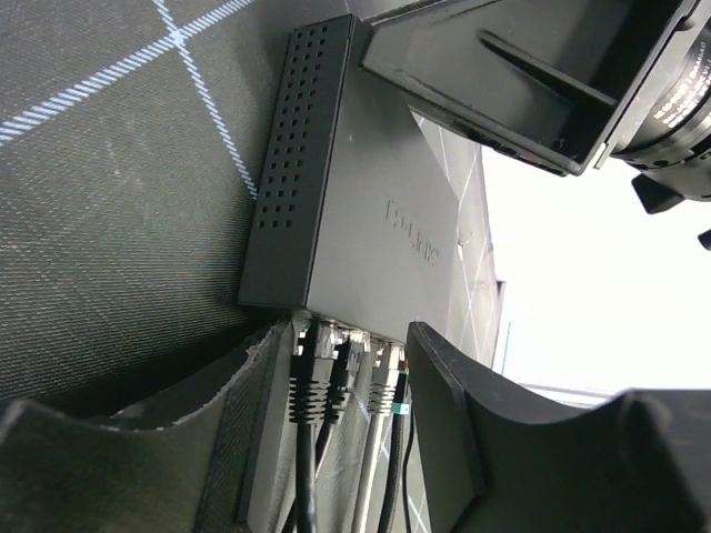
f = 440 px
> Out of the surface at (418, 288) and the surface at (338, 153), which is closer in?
The surface at (338, 153) is closer.
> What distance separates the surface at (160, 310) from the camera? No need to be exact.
That's 0.11 meters.
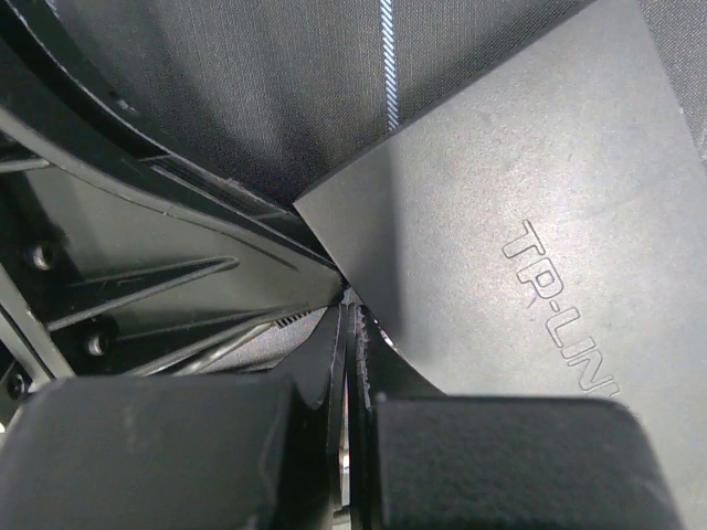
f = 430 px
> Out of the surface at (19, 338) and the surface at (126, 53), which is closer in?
The surface at (19, 338) is closer.
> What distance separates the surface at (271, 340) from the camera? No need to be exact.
That's 0.16 meters.
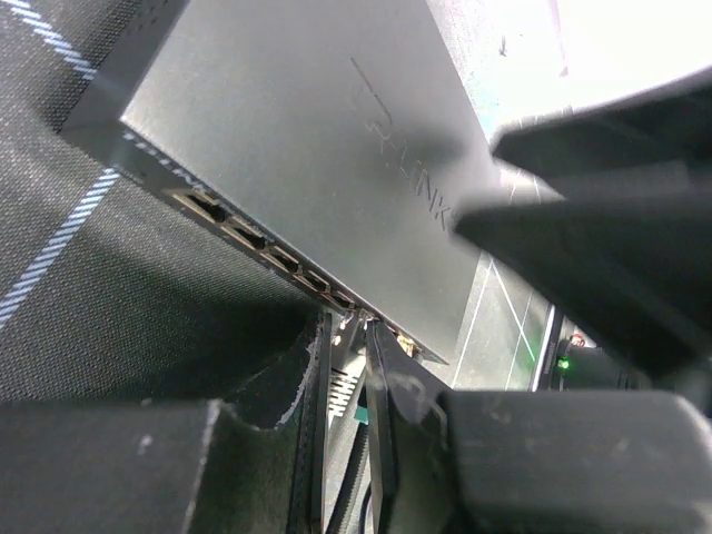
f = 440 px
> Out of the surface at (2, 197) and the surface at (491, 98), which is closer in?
The surface at (2, 197) is closer.
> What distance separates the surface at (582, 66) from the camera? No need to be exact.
That's 0.45 meters.
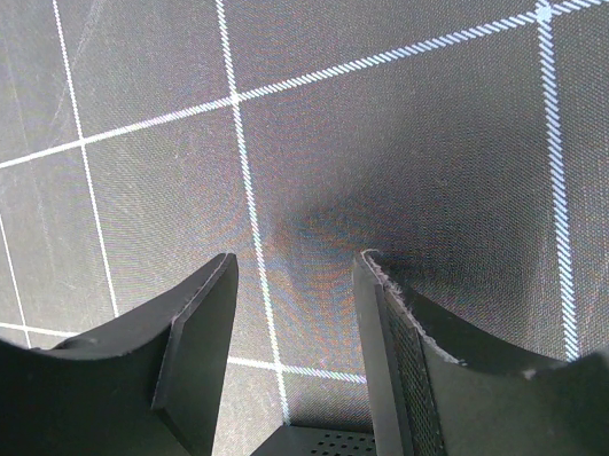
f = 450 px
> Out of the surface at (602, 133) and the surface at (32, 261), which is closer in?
The surface at (602, 133) is closer.
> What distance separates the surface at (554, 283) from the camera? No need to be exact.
That's 0.12 meters.
